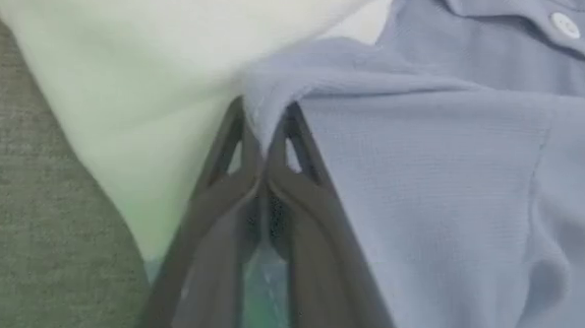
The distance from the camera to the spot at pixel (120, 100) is 10.9 centimeters.
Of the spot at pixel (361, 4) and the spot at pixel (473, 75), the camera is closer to the spot at pixel (361, 4).
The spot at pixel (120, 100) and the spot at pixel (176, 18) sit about 2.3 centimeters from each other.
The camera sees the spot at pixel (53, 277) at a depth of 10.9 centimeters.
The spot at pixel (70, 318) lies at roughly 11.1 centimeters from the camera.
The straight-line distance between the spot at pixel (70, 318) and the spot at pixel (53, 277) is 1.0 centimeters.
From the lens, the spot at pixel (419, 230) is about 12.4 centimeters away.
